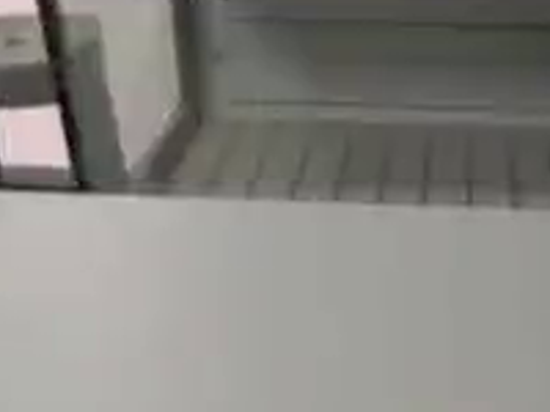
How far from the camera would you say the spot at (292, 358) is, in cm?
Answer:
26.8 centimetres
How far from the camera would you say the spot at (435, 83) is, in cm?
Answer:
139.5 centimetres
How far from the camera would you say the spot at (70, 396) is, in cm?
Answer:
26.0 centimetres
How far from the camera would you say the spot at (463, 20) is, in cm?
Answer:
134.3 centimetres
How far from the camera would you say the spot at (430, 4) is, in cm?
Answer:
133.8 centimetres
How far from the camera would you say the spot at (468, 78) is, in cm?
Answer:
138.2 centimetres
